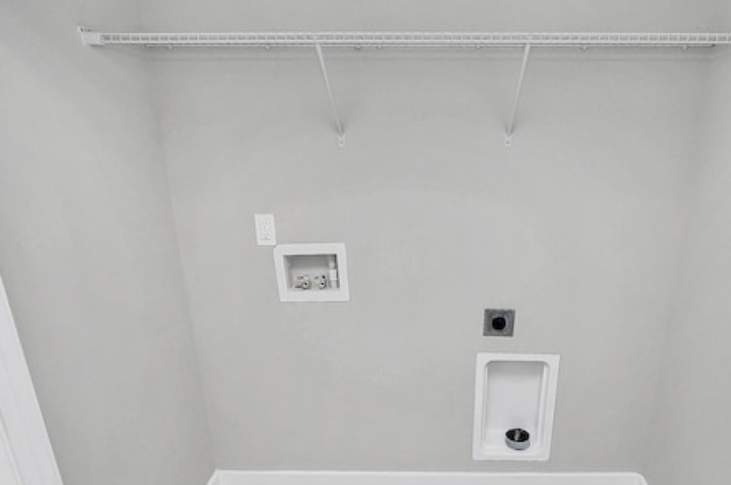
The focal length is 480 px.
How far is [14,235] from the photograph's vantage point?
1175mm

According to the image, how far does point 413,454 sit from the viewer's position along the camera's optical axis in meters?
1.99

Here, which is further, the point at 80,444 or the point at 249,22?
the point at 249,22

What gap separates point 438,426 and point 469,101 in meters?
1.30

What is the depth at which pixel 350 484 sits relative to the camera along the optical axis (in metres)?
2.06

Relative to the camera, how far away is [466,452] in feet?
6.41

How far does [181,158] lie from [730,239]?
1.82 m

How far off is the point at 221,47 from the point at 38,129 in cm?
63

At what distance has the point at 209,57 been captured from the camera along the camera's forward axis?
1698 millimetres

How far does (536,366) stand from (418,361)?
0.50m

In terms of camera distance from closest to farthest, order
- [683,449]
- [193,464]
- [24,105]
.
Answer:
1. [24,105]
2. [683,449]
3. [193,464]

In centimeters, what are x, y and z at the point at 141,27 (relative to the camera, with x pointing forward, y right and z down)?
(171, -71, -69)

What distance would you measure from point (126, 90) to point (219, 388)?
115 cm

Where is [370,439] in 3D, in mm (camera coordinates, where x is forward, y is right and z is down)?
(2001, 27, 853)

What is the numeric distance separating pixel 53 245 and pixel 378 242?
95 cm

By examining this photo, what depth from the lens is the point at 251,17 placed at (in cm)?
165

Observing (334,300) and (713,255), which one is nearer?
(713,255)

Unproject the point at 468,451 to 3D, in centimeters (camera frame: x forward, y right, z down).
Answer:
(195, 45, 91)

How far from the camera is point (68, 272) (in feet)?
4.38

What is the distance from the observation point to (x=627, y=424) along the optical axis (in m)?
1.81

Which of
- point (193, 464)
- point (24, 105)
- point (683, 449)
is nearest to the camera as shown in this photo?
point (24, 105)

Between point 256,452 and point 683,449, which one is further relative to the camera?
point 256,452

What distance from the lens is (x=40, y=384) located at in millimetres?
1211
